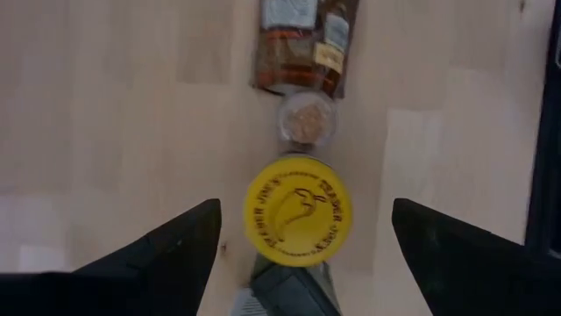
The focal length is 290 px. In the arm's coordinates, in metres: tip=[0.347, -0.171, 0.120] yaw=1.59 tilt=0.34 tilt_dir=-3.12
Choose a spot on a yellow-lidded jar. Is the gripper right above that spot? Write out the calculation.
Yellow-lidded jar: pixel (298, 209)
Spot straight below the gripper: (306, 205)
Error right in the picture ≈ -0.003 m
Error up in the picture ≈ -0.002 m
Picture right, in the arm's axes = (cos(yaw), sin(yaw)) = (cos(1.59), sin(1.59)) = (-0.019, 1.000)
Picture up, in the arm's axes = (-sin(yaw), cos(yaw)) = (-1.000, -0.019)
Move = error right * picture right + error up * picture up = -0.003 * (-0.019, 1.000) + (-0.002) * (-1.000, -0.019) = (0.002, -0.003) m
New position = tip + move = (0.347, -0.171) + (0.002, -0.003) = (0.349, -0.174) m
Distance to move = sqrt(0.002^2 + (-0.003)^2) = 0.004 m
Lined up (within 0.02 m)? 0.004 < 0.02, so yes
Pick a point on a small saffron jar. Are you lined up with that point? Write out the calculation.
Small saffron jar: pixel (307, 118)
Spot straight below the gripper: (306, 205)
Error right in the picture ≈ 0.005 m
Error up in the picture ≈ 0.044 m
Picture right, in the arm's axes = (cos(yaw), sin(yaw)) = (cos(1.59), sin(1.59)) = (-0.019, 1.000)
Picture up, in the arm's axes = (-sin(yaw), cos(yaw)) = (-1.000, -0.019)
Move = error right * picture right + error up * picture up = 0.005 * (-0.019, 1.000) + 0.044 * (-1.000, -0.019) = (-0.044, 0.004) m
New position = tip + move = (0.347, -0.171) + (-0.044, 0.004) = (0.303, -0.167) m
Distance to move = sqrt((-0.044)^2 + 0.004^2) = 0.044 m
Lined up (within 0.02 m)? 0.044 >= 0.02, so no
